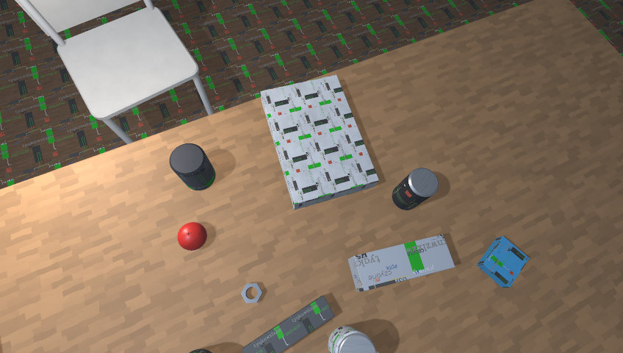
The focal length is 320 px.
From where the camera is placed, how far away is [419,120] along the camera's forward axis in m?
0.871

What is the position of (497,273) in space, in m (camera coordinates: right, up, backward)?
(0.415, -0.217, -0.713)

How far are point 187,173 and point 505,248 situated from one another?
72.4 cm

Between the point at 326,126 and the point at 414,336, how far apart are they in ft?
1.674

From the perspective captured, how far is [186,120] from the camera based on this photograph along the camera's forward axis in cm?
172.7

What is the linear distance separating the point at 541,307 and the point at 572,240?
7.64 inches

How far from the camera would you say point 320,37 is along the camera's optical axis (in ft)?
6.536

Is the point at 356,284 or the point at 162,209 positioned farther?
the point at 162,209

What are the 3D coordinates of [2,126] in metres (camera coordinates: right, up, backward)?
(-1.583, 0.254, -1.638)

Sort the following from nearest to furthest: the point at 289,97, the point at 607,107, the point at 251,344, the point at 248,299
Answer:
the point at 251,344
the point at 248,299
the point at 289,97
the point at 607,107

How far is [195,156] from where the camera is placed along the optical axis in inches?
26.45

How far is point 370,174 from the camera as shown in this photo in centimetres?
74.9

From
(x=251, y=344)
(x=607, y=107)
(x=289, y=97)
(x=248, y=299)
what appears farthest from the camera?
(x=607, y=107)

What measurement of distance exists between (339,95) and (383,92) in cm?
15.2

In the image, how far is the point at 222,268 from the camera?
0.703m

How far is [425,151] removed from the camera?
2.758 feet

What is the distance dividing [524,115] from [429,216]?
1.425ft

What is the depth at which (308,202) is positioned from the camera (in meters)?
0.736

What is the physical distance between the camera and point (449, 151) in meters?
0.846

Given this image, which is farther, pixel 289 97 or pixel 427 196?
pixel 289 97

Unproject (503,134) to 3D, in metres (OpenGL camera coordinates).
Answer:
(0.526, 0.116, -0.876)

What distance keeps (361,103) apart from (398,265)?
1.455ft
